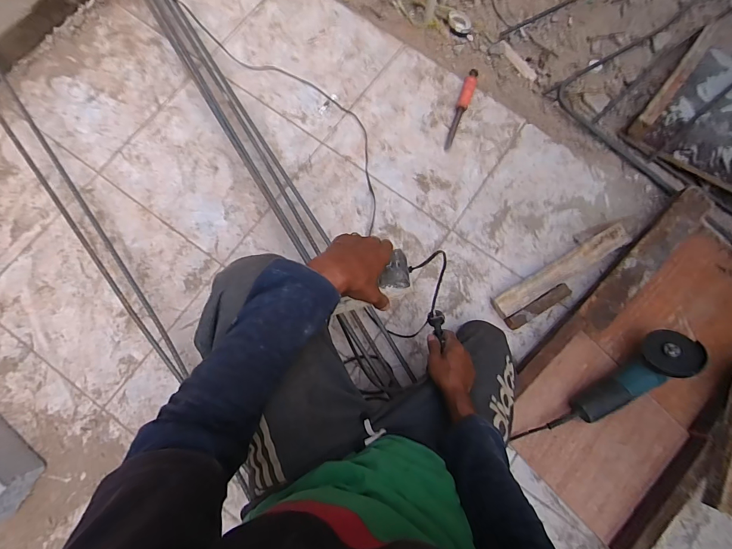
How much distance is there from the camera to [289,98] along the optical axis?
3.068 feet

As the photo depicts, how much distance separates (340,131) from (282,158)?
0.551 ft

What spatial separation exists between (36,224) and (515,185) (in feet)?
3.963

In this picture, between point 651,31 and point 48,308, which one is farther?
point 651,31

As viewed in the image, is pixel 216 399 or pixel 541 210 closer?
pixel 216 399

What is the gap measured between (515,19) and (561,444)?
1219mm

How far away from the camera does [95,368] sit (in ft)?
2.613

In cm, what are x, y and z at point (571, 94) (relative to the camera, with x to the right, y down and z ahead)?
(62.1, -54.3, 105.5)

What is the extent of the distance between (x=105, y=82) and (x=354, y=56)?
2.202 ft

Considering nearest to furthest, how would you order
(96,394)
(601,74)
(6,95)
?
(96,394), (6,95), (601,74)

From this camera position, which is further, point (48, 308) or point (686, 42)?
point (686, 42)

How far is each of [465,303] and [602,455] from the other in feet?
1.411

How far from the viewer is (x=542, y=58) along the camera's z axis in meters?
1.083

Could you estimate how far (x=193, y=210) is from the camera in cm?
87.1

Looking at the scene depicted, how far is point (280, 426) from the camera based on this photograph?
17.21 inches

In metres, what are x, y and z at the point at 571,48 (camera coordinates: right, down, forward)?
(0.639, -0.702, 1.084)

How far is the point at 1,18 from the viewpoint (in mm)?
890

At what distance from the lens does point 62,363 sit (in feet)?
2.614

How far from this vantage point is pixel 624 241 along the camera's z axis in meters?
0.829

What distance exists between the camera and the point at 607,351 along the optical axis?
0.798m

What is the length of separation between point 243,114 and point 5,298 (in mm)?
710

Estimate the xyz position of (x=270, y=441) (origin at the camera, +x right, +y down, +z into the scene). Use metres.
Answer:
(-0.119, 0.208, 0.436)

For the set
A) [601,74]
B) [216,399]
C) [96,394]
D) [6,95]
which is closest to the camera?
[216,399]
